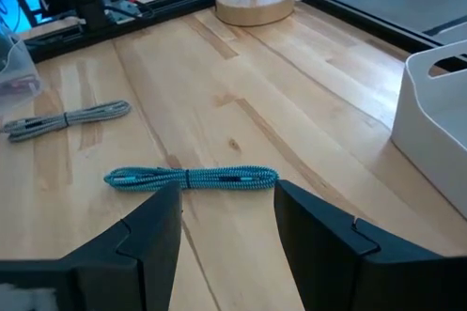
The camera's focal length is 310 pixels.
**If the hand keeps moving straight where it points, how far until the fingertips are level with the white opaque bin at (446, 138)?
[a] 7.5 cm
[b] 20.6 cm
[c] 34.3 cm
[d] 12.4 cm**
d

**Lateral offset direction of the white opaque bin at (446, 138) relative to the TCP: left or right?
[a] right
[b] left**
a

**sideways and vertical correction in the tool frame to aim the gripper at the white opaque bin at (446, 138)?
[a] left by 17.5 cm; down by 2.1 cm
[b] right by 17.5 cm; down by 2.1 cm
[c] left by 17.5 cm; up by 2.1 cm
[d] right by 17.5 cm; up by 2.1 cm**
b

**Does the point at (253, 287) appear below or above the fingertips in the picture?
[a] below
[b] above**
a

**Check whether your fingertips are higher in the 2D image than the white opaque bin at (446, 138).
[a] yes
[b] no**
b

